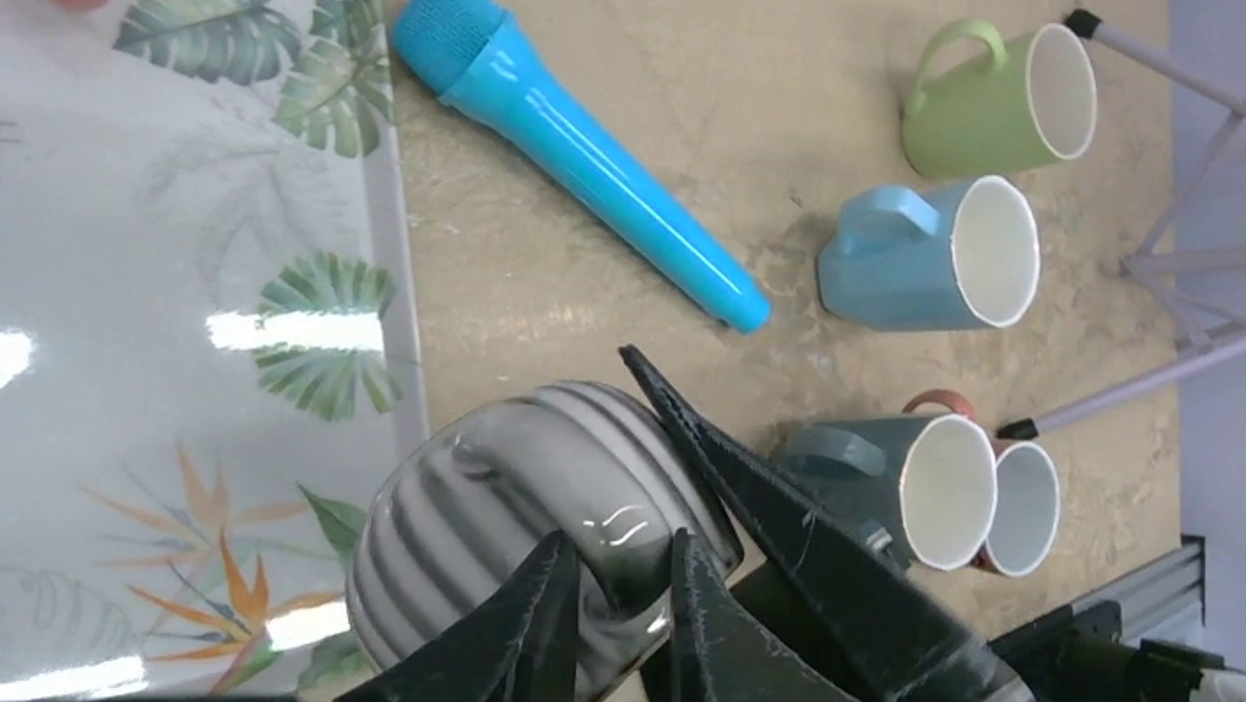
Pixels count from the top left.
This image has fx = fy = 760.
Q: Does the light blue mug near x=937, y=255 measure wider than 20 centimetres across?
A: nope
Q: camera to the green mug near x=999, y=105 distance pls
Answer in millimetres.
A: 458 millimetres, roughly.
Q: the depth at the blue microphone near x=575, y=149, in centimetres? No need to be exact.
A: The depth is 35 centimetres.
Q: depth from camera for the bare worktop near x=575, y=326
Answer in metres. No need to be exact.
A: 0.39 metres, roughly.
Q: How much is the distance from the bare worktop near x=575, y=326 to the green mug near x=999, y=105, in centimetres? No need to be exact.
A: Best guess: 30 centimetres.
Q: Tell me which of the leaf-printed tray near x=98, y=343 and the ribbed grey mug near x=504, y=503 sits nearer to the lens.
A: The ribbed grey mug is closest.
